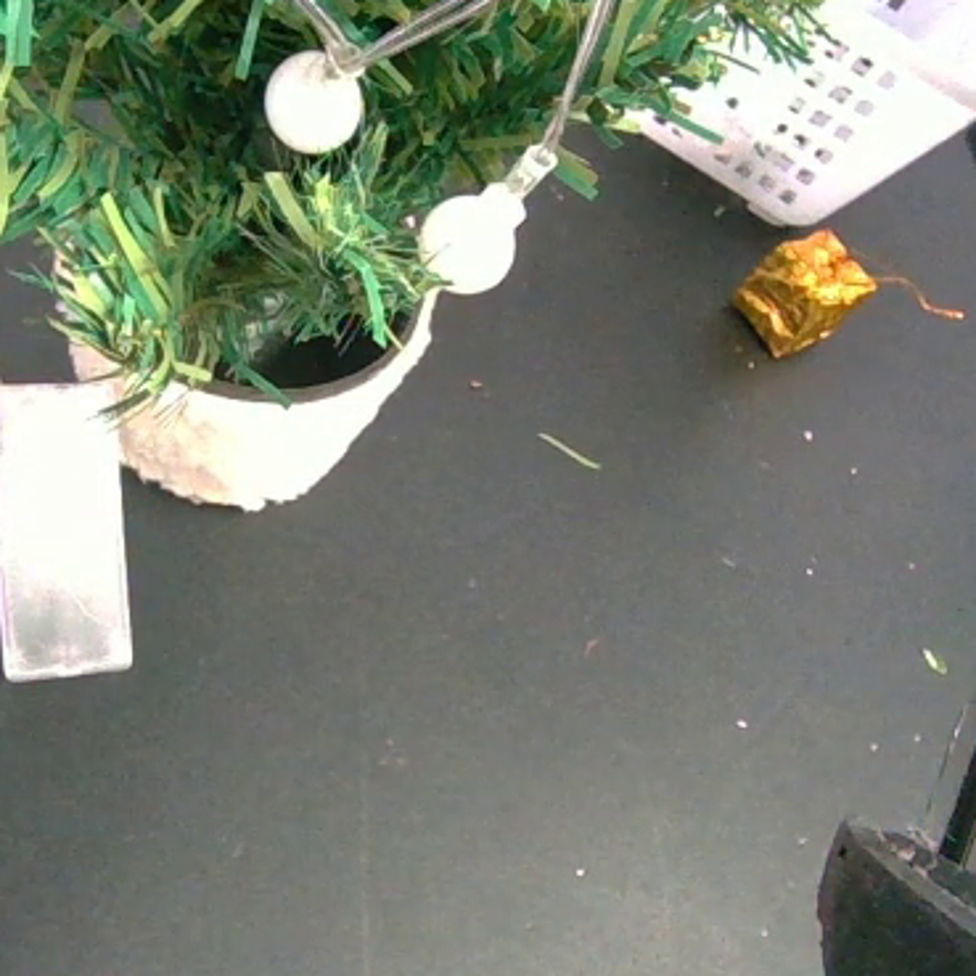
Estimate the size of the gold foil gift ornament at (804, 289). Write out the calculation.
Actual span: about 4.5 cm
Edges: (756, 332), (848, 252)
Span in pixels = sqrt((848 - 756)^2 + (332 - 252)^2) = 122 px
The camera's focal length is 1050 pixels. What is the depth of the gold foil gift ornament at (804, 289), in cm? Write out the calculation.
Distance = focal length * actual span / span in pixels = 1050 * 4.5 / 122 = 38.7 cm
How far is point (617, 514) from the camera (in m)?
0.36
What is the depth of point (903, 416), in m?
0.41
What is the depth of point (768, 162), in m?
0.43
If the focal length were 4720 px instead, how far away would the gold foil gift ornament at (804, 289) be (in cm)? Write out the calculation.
Distance = focal length * actual span / span in pixels = 4720 * 4.5 / 122 = 174.1 cm
